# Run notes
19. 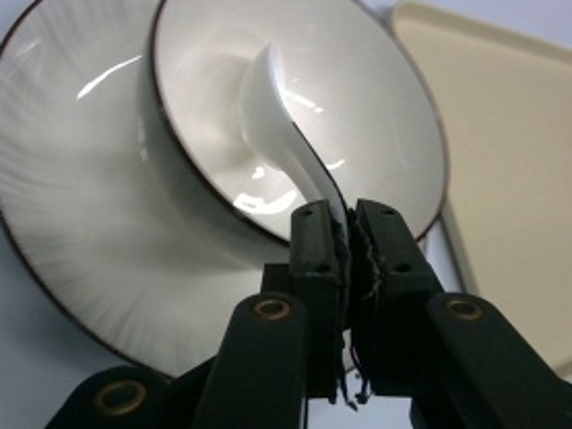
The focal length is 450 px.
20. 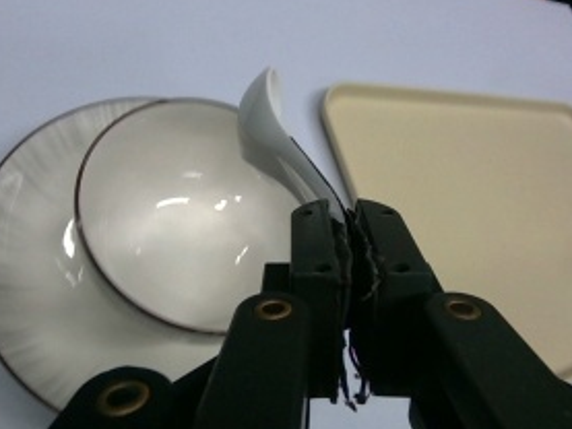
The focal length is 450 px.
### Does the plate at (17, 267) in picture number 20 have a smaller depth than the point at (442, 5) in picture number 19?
yes

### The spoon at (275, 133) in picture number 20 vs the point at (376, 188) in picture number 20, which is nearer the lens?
the spoon at (275, 133) in picture number 20

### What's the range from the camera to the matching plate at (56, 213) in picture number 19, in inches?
5.8 in

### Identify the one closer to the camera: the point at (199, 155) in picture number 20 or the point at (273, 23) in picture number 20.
the point at (199, 155) in picture number 20

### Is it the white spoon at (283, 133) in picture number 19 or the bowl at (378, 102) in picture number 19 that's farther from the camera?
the bowl

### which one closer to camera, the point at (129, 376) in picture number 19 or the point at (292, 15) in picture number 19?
the point at (129, 376) in picture number 19

